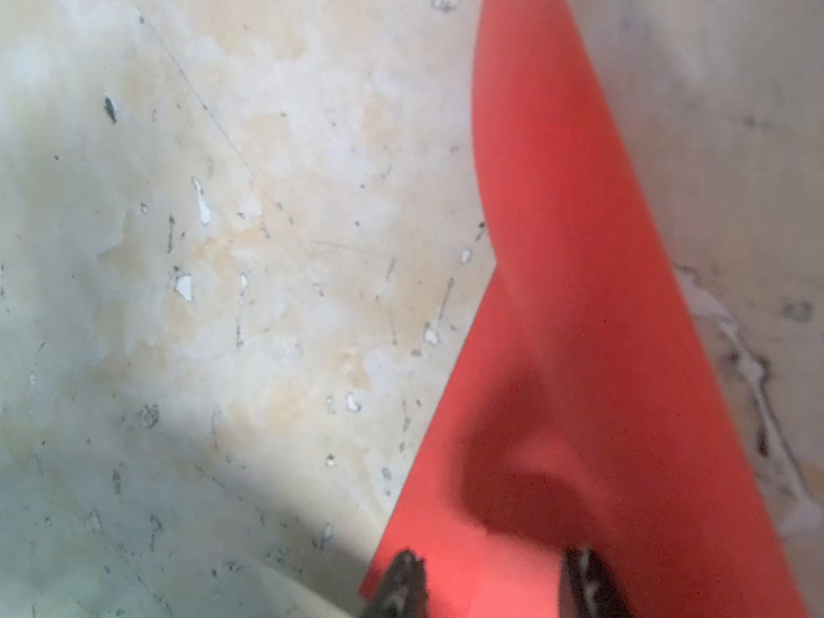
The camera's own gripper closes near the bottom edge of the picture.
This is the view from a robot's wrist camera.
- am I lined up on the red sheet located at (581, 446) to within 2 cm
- No
